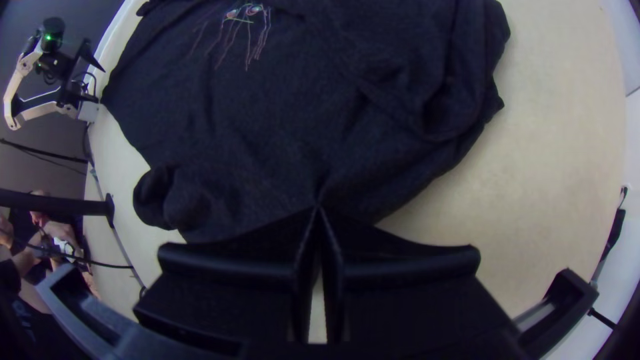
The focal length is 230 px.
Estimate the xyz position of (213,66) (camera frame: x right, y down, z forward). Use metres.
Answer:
(-0.117, -0.095, 0.220)

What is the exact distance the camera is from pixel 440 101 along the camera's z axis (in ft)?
0.426

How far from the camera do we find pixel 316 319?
14.5cm

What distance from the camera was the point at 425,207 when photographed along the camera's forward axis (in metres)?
0.137

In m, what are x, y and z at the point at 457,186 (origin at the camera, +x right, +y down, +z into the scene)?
(0.092, 0.023, 0.134)

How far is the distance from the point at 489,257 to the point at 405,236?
0.227 feet

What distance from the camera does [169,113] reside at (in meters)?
0.235

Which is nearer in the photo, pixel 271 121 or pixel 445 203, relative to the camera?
pixel 445 203

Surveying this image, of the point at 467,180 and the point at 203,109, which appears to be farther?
the point at 203,109

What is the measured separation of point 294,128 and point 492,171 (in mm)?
148

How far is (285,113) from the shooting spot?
17.7 centimetres

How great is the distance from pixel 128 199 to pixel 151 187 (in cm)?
16.6

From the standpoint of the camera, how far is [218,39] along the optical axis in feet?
0.741

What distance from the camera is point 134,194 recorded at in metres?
0.165

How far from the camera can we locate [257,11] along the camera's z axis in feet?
0.691

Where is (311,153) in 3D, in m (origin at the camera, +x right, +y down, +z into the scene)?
(-0.006, 0.001, 0.151)

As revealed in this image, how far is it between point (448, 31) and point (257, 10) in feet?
0.639

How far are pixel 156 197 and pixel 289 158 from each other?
140mm

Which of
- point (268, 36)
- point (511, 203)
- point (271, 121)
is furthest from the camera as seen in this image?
point (268, 36)

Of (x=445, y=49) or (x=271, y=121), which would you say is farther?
(x=271, y=121)

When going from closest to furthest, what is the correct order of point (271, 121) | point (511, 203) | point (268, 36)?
point (511, 203), point (271, 121), point (268, 36)

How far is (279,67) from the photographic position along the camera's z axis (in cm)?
18.8

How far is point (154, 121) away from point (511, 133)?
0.382 metres
